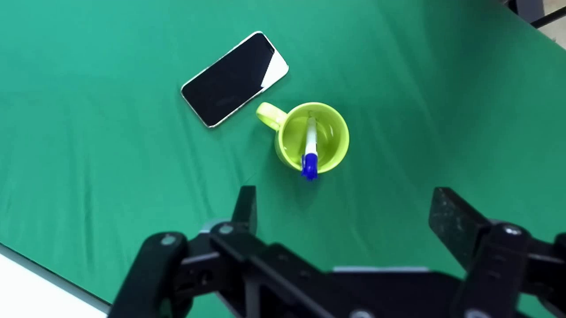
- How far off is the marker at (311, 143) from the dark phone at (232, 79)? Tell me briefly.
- roughly 156 mm
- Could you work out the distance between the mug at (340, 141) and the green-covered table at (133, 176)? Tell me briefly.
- Around 292 mm, point to point.
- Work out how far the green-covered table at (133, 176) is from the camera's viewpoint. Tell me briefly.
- About 457 mm from the camera.
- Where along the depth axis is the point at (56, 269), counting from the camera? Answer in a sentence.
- It's about 446 mm away.
